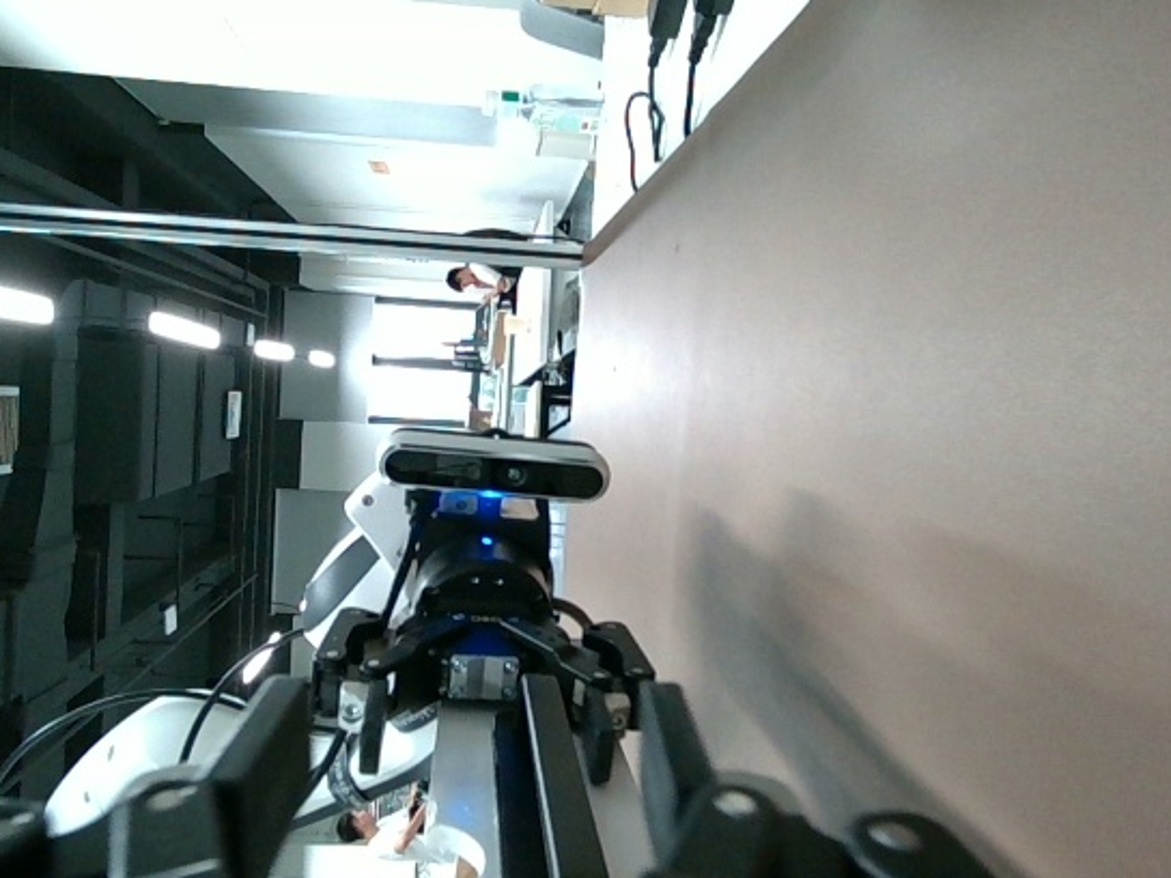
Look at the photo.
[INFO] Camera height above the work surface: 17.6 centimetres.
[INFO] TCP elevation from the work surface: 17.2 centimetres.
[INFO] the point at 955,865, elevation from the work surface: 12.2 centimetres.
